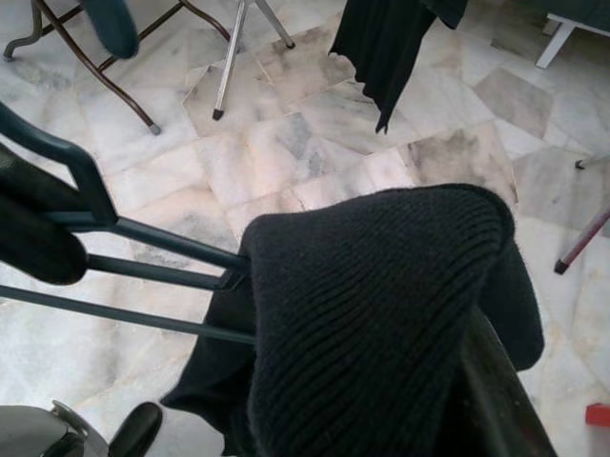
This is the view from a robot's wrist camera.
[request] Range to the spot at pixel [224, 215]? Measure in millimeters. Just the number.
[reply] 997
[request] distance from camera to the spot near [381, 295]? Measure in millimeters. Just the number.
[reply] 68
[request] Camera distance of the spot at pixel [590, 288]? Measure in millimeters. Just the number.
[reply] 977
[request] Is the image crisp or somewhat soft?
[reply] Somewhat soft
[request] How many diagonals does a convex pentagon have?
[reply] A convex pentagon has five diagonals.
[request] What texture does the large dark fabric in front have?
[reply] Ribbed knit
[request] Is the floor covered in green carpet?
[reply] No, the floor is pale, marble-like stone or tile.
